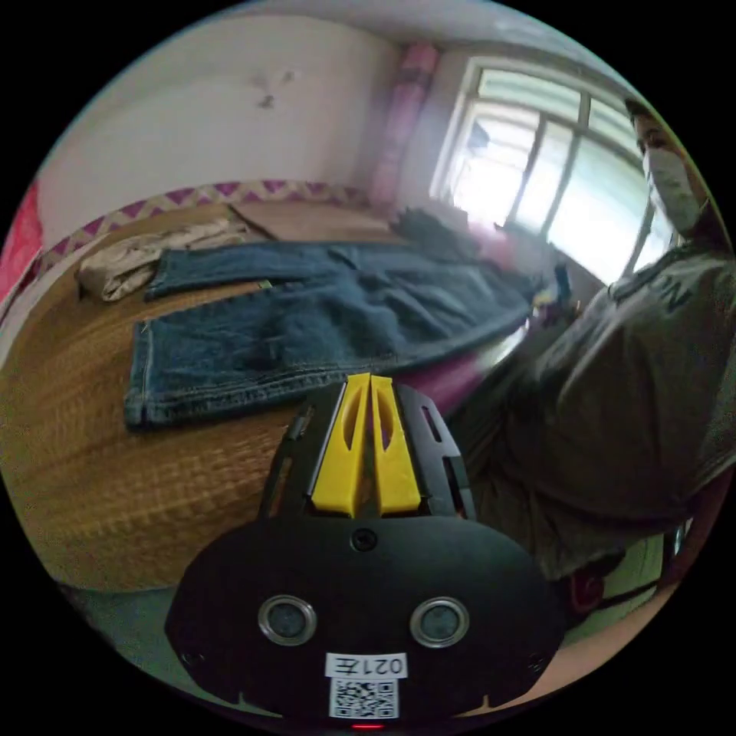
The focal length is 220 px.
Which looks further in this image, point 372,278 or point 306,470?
point 372,278

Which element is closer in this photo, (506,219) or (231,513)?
(231,513)

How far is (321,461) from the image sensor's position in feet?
0.242

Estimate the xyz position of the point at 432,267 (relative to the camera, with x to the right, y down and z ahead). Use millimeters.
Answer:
(183, -329, 613)

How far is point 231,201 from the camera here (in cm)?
116.2

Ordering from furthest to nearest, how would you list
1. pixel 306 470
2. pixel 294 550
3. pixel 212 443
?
1. pixel 212 443
2. pixel 306 470
3. pixel 294 550

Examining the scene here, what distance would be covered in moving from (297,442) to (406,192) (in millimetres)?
2260

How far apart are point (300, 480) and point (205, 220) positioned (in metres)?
1.168

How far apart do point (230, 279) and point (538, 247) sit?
181.5 centimetres

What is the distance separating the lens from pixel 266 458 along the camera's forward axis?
152 millimetres

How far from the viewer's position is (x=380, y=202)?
1677 mm

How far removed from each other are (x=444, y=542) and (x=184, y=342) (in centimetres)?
28.3

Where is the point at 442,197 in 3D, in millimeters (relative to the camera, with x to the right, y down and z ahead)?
(596, -1505, 1439)

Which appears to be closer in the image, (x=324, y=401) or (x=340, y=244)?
(x=324, y=401)

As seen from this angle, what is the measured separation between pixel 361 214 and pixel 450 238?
30.87 inches

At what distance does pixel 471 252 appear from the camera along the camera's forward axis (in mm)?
887

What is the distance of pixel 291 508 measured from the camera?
0.057 metres

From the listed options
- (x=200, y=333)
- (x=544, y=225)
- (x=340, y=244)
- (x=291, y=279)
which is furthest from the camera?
(x=544, y=225)

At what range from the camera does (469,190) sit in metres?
1.327

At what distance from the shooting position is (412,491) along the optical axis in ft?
0.209

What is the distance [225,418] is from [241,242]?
50.7 centimetres

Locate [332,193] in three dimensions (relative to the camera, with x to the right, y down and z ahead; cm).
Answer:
(-38.7, -169.8, 161.2)

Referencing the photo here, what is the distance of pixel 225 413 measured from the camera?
0.524 feet
